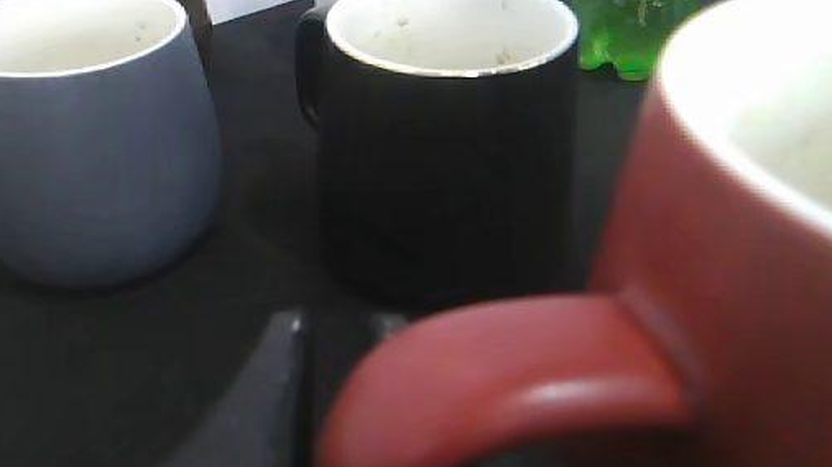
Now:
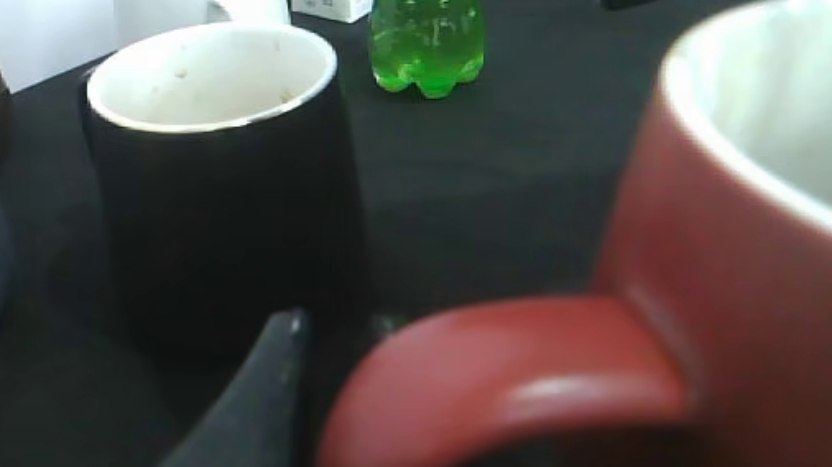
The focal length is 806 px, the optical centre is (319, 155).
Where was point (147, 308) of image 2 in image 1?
[351, 243]
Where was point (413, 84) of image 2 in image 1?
[609, 64]
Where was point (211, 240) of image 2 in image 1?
[430, 187]
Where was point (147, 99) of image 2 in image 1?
[372, 41]
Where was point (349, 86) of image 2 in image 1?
hidden
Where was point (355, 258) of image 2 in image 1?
[560, 227]
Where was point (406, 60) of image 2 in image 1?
[604, 37]
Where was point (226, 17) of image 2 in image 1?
out of view
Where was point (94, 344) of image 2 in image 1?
[292, 270]
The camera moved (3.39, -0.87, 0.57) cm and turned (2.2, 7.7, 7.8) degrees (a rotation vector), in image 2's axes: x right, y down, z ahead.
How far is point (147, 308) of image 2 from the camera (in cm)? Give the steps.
In image 1: (351, 243)
Lens distortion: small
Corrected for the turn = (351, 243) rotated by (-2.2, -7.7, -7.8) degrees = (257, 277)
Parallax in x = 257 - 147 = 110 px
Pixels from centre = 257 - 319 = -62 px
Depth = (focal length · move right - pixels from centre · move ahead) / parallax = (806 · 3.39 - (-62) · 0.57) / 110 = (2732.34 - (-35.34)) / 110 = 2767.68 / 110 = 25.2 cm
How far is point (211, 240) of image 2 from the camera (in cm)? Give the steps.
In image 1: (430, 187)
Lens distortion: small
Corrected for the turn = (430, 187) rotated by (-2.2, -7.7, -7.8) degrees = (327, 210)
Parallax in x = 327 - 211 = 116 px
Pixels from centre = 327 - 319 = 8 px
Depth = (focal length · move right - pixels from centre · move ahead) / parallax = (806 · 3.39 - 8 · 0.57) / 116 = (2732.34 - 4.56) / 116 = 2727.78 / 116 = 23.5 cm
